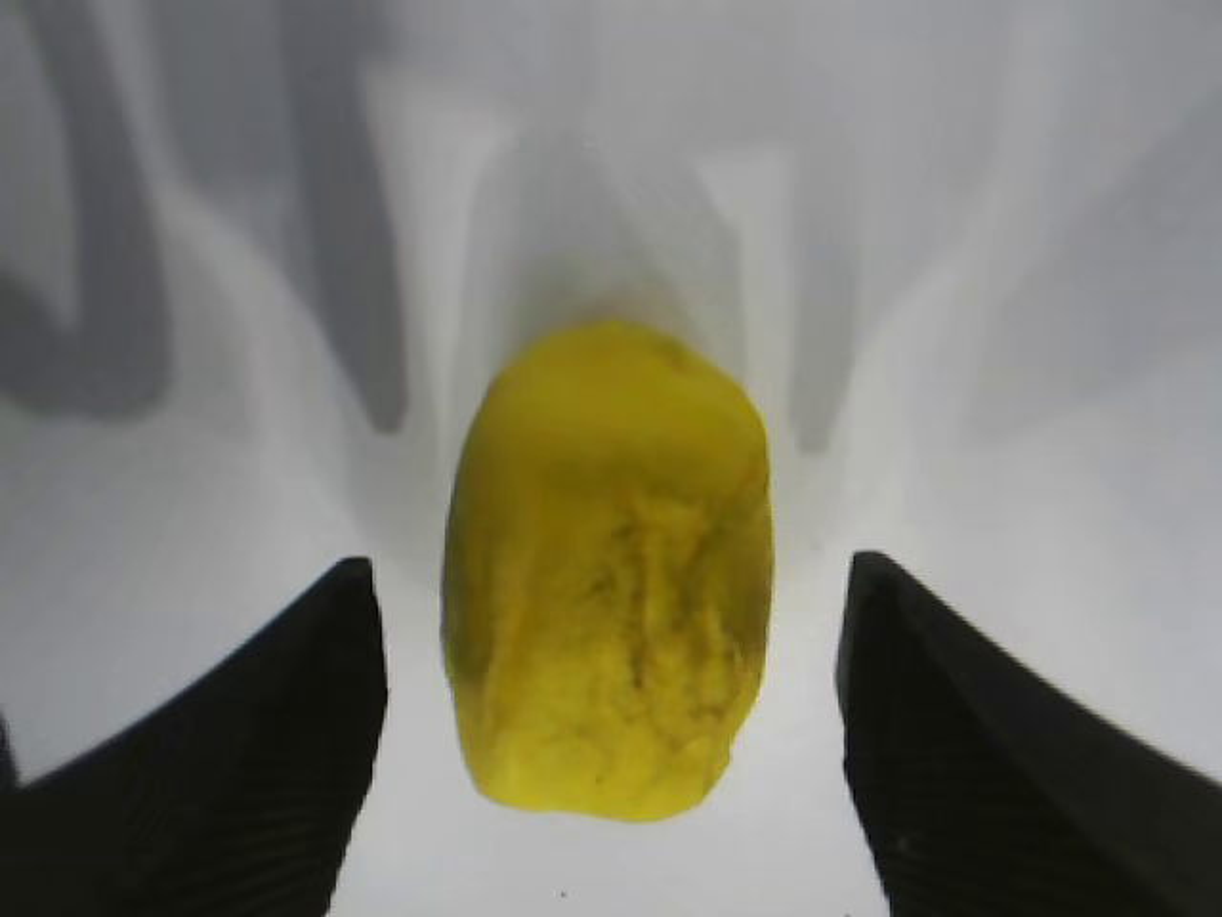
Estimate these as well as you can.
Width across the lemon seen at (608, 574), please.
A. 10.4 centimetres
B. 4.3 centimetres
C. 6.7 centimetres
B.

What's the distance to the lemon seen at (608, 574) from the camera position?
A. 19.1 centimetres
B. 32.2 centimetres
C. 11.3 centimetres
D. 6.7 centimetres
C.

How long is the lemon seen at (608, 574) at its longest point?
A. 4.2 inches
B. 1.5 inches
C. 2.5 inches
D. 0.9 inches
C.

